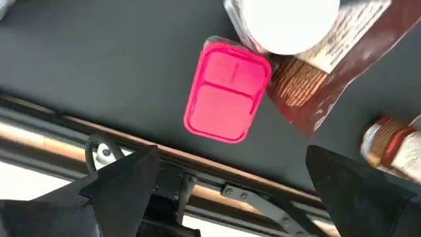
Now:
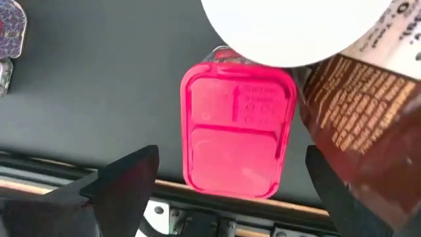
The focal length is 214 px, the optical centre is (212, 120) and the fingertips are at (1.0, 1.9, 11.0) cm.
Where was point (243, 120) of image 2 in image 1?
[236, 85]
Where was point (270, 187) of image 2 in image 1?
[240, 134]
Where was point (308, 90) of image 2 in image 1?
[275, 77]
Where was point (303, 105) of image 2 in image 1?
[270, 86]
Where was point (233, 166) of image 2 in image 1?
[222, 115]
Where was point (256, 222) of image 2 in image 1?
[211, 180]
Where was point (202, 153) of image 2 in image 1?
[203, 103]
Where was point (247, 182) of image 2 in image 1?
[229, 127]
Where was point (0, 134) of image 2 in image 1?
out of view
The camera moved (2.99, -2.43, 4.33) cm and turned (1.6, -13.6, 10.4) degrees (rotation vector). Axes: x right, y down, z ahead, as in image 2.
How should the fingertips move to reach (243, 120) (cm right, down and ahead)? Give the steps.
In image 1: (236, 85)
Lens distortion: small
Corrected for the turn = (236, 85) rotated by (-1.6, 13.6, -10.4) degrees = (283, 81)
Parallax in x = 283 - 243 = 40 px
Pixels from centre = 283 - 212 = 71 px
Depth = (focal length * move right - pixels from centre * move ahead) / parallax = (214 * 2.99 - 71 * 4.33) / 40 = (639.86 - 307.43) / 40 = 332.43 / 40 = 8.3 cm
Right of the camera = (x - centre x) * depth / focal length = (243 - 212) * 8.3 / 214 = 1.2 cm
Down from the camera = (y - centre y) * depth / focal length = (120 - 120) * 8.3 / 214 = 0.0 cm
Offset = (right, down, depth) - fingertips = (1.2, 0.0, 8.3) - (1.0, 1.9, 11.0) = (0.2, -1.9, -2.7) cm
If I closed now, would that point be between the fingertips? no
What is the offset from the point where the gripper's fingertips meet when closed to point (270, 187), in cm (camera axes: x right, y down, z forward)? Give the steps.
In image 1: (240, 134)
Lens distortion: small
Corrected for the turn = (240, 134) rotated by (-1.6, 13.6, -10.4) degrees = (297, 131)
Parallax in y = 131 - 187 = -56 px
Pixels from centre = 131 - 120 = 11 px
Depth = (focal length * move down - pixels from centre * move ahead) / parallax = (214 * (-2.43) - 11 * 4.33) / (-56) = (-520.02 - 47.63) / (-56) = -567.65 / (-56) = 10.1 cm
Right of the camera = (x - centre x) * depth / focal length = (270 - 212) * 10.1 / 214 = 2.7 cm
Down from the camera = (y - centre y) * depth / focal length = (187 - 120) * 10.1 / 214 = 3.2 cm
Offset = (right, down, depth) - fingertips = (2.7, 3.2, 10.1) - (1.0, 1.9, 11.0) = (1.7, 1.3, -0.9) cm
If I closed now, would that point be between the fingertips? yes
